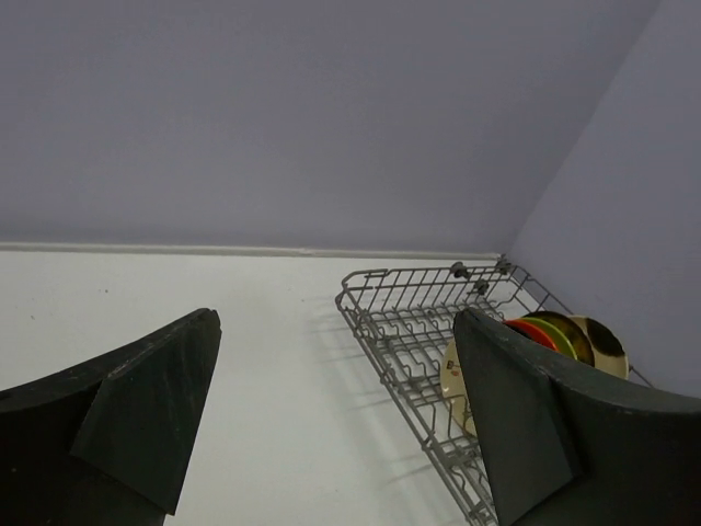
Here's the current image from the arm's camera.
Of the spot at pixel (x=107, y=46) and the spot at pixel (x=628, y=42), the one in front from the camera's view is the spot at pixel (x=107, y=46).
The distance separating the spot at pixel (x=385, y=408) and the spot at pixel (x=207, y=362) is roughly 474 millimeters.
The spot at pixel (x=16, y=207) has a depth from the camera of 597 millimeters.
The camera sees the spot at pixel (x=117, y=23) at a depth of 510 millimeters.
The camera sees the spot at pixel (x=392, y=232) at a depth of 913 millimeters.
